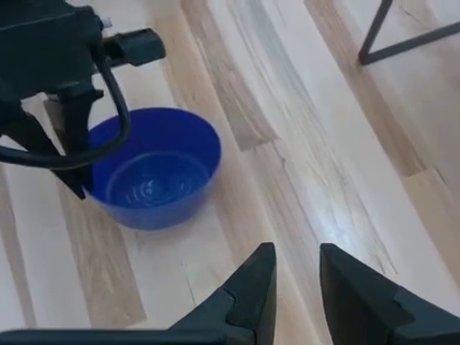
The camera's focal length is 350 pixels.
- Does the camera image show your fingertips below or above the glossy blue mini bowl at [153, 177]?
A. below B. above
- A
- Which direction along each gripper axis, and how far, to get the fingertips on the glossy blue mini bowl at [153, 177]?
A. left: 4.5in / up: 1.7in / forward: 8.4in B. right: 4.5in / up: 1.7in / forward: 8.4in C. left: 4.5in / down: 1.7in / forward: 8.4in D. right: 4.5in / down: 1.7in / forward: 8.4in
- C
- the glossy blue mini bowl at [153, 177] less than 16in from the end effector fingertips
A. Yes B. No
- A
